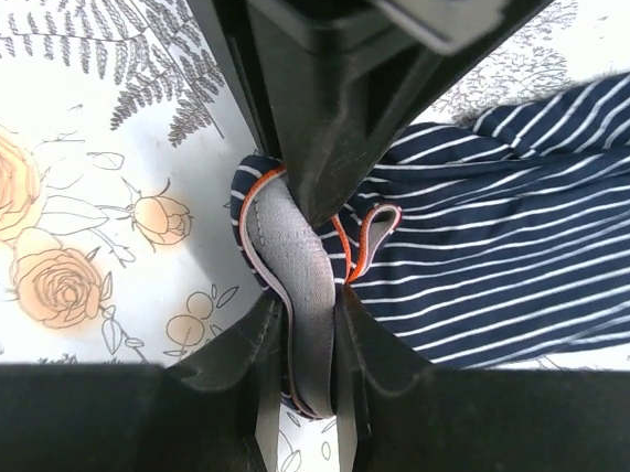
Q: Report the depth value at the spot at pixel (301, 74). Measure in m.
A: roughly 0.066 meters
Q: Does the gap between the lens and the spot at pixel (316, 382) exceed 0.3 meters? Write 1 for yes and 0 for no.
A: 0
Q: distance from camera to the spot at pixel (323, 425)? Measure in m.
A: roughly 0.163 meters
Q: From the camera, how far is the spot at pixel (353, 378)? Measure in m.
A: roughly 0.070 meters
Q: Where along the depth axis is the spot at pixel (204, 278), counting from the camera? Measure in m.
A: roughly 0.148 meters
